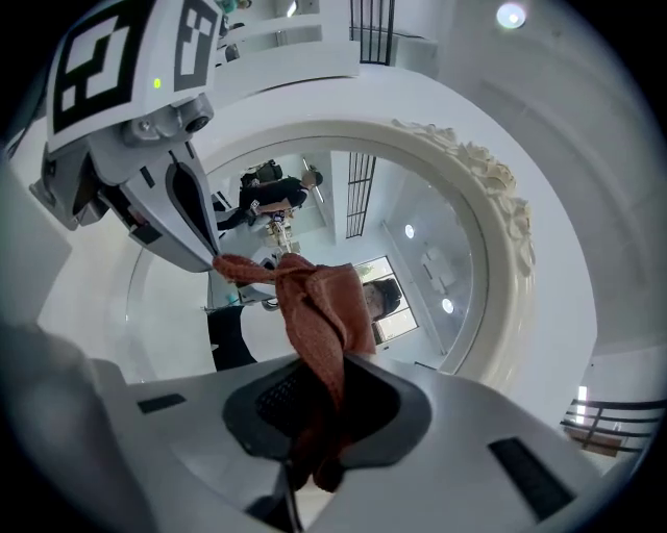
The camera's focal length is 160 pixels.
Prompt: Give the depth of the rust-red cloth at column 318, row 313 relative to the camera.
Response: around 9.7 cm

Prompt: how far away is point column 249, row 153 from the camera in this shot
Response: around 24.3 cm

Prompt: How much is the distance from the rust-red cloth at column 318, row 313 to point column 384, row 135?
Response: around 29.9 cm

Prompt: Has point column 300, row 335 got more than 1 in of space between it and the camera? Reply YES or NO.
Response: YES

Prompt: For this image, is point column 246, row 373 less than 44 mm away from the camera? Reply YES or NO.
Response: NO

